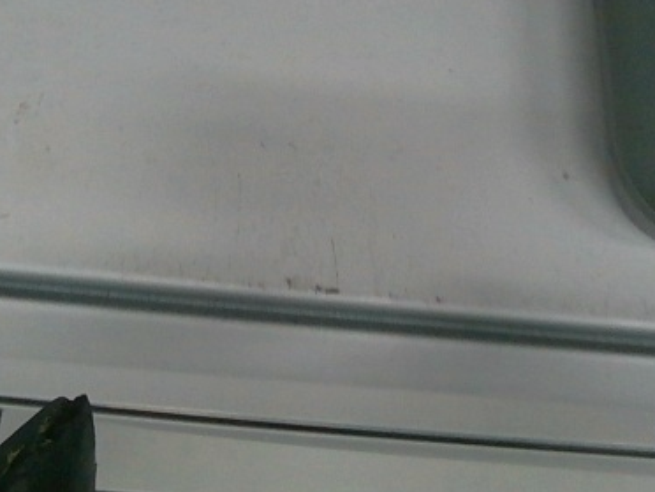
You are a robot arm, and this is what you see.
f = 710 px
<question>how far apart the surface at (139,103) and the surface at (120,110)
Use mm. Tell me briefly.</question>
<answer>I'd say 6 mm.</answer>
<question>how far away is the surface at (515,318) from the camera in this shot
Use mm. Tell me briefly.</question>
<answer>It's roughly 191 mm from the lens.</answer>
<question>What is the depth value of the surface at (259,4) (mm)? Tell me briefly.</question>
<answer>Approximately 221 mm.</answer>
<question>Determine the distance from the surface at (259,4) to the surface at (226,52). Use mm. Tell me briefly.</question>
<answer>Close to 20 mm.</answer>
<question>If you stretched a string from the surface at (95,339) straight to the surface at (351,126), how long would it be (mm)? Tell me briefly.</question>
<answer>About 93 mm, straight-line.</answer>
